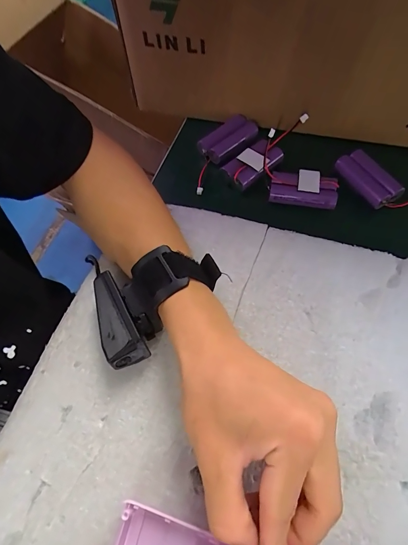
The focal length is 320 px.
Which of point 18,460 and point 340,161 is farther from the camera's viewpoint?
point 340,161

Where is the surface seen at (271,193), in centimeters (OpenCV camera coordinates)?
(6.9, -8.0, 32.3)

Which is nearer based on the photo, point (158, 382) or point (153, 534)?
point (153, 534)

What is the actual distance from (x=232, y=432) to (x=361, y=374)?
128 millimetres

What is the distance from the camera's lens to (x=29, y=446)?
214 millimetres

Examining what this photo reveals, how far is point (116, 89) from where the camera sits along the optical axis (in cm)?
78.3

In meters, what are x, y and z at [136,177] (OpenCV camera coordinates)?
(-0.058, -0.081, 0.271)

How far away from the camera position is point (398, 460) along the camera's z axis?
20.7cm

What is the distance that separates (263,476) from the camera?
151 millimetres

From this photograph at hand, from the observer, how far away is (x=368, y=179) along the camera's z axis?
31.8 centimetres

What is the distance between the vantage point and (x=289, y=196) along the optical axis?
0.319 m

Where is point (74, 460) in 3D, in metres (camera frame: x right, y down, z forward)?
(-0.087, 0.126, 0.211)

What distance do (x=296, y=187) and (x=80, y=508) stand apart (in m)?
0.312

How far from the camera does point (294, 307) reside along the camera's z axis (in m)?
0.261

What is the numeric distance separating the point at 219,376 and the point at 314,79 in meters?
0.281

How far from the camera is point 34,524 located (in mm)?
194

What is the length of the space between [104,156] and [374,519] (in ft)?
1.065

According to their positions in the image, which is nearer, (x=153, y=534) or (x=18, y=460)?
(x=153, y=534)

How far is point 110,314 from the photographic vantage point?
0.227m

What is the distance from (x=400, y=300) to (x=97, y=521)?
270mm

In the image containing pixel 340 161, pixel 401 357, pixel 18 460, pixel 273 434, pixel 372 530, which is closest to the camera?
pixel 273 434

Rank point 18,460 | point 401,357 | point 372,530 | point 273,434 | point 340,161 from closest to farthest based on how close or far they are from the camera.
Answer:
1. point 273,434
2. point 372,530
3. point 18,460
4. point 401,357
5. point 340,161

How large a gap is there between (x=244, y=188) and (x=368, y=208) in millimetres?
125
